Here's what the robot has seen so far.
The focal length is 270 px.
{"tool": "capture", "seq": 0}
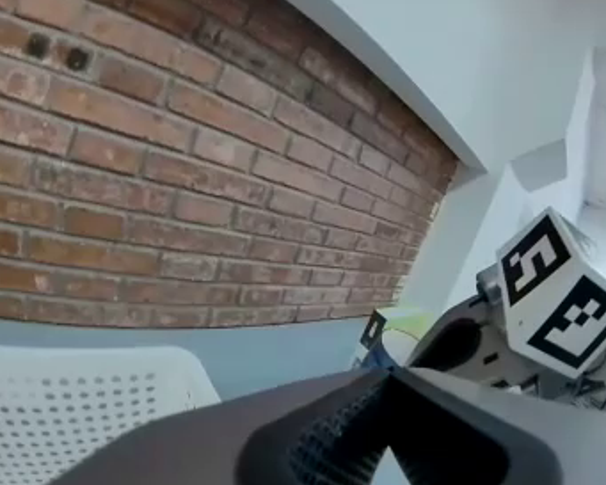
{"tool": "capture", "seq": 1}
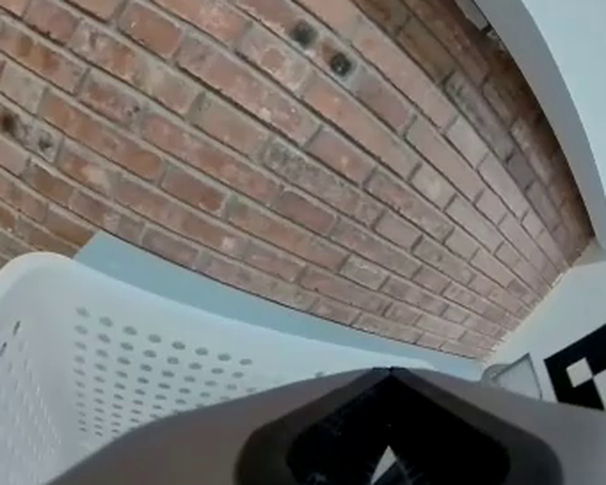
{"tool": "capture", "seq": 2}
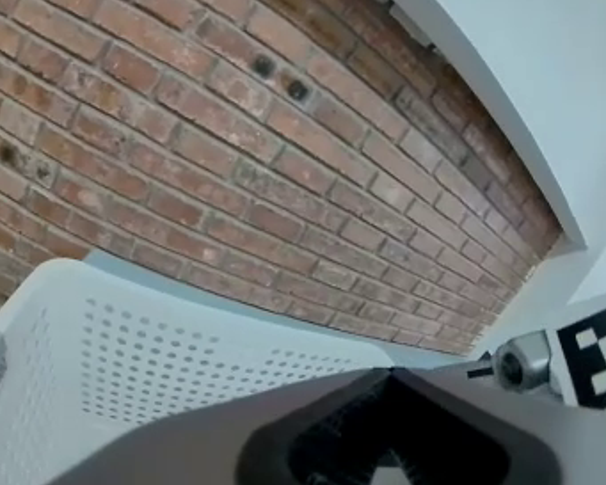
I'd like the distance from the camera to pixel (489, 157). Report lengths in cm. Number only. 55.6
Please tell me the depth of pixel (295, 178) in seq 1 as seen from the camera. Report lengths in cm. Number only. 45.7
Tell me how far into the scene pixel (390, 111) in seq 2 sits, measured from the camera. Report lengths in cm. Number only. 48.4
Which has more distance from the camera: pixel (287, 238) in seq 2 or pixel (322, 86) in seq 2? pixel (287, 238) in seq 2
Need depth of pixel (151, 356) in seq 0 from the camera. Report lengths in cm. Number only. 24.2
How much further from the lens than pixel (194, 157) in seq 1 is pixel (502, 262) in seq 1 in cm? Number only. 18.8
